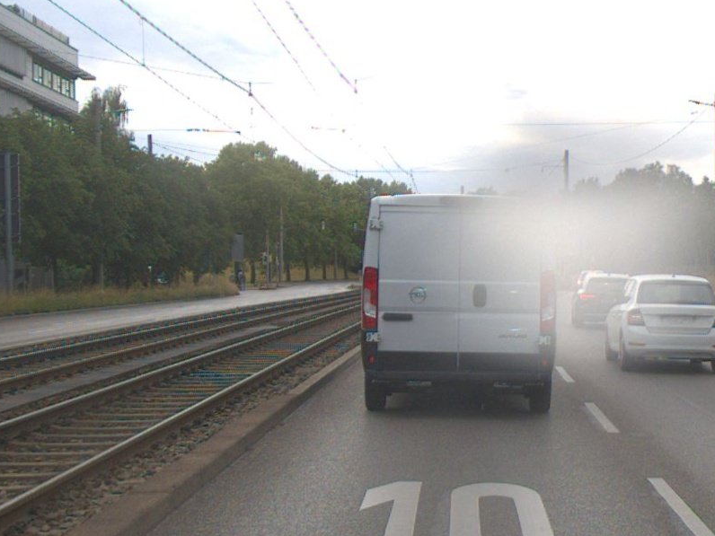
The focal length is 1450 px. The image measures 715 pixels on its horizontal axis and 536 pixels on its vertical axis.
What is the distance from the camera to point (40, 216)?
72.9m

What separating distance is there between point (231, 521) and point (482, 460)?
11.0 feet

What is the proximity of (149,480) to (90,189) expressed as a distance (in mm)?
72077

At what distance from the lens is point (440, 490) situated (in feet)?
32.8

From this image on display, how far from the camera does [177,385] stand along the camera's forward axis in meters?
19.4

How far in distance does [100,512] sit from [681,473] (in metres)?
4.34

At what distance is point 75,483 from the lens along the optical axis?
1011 centimetres

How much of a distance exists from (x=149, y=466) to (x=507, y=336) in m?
4.28

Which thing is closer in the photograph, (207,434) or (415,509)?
(415,509)

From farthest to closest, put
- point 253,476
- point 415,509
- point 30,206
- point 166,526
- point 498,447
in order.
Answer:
point 30,206
point 498,447
point 253,476
point 415,509
point 166,526

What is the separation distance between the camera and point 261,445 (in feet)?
40.2

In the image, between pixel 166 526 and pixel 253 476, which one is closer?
pixel 166 526

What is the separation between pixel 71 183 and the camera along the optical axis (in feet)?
243

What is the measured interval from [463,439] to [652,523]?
13.6ft

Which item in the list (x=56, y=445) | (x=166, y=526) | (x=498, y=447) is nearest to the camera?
(x=166, y=526)

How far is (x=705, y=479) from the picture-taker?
10.5 meters

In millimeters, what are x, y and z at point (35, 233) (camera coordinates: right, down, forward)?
(-15874, -1613, 73431)

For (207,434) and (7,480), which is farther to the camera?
(207,434)

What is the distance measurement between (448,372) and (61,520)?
599cm

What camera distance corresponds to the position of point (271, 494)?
979cm

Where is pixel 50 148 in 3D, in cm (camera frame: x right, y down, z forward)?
(-1561, -582, 7569)

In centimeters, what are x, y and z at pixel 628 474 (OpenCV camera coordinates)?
(205, 149, 1088)

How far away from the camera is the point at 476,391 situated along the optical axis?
1464 centimetres
